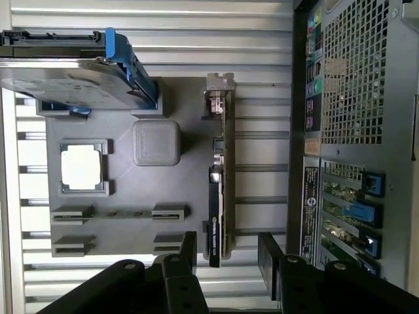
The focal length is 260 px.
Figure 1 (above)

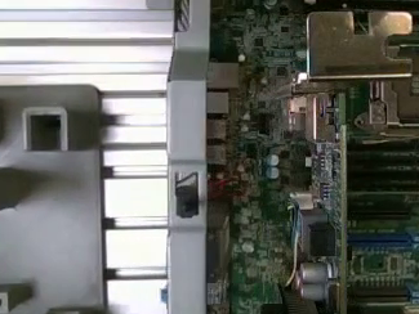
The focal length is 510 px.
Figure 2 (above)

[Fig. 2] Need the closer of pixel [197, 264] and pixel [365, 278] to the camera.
pixel [197, 264]
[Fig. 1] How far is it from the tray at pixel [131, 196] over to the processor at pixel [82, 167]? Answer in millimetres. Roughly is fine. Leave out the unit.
63
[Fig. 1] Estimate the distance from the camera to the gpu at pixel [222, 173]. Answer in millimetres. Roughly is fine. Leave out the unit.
234
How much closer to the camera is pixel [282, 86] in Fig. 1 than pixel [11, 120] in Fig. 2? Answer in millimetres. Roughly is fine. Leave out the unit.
92
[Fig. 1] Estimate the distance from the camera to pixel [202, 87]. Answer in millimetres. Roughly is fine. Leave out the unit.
297
